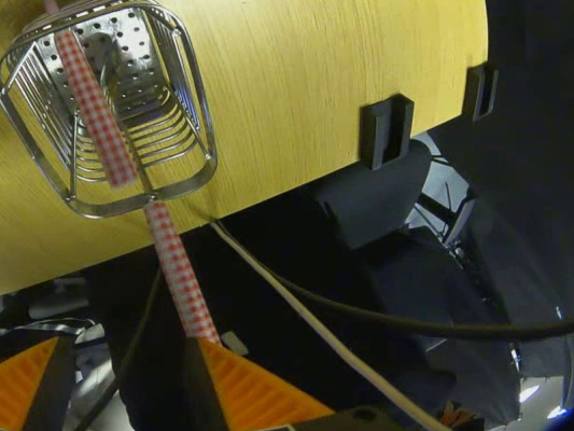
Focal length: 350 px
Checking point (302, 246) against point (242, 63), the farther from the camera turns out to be point (302, 246).
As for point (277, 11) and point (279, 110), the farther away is point (279, 110).
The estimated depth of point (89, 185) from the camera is two hundred forty-nine millimetres.
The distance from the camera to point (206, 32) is one hundred ninety-eight millimetres.
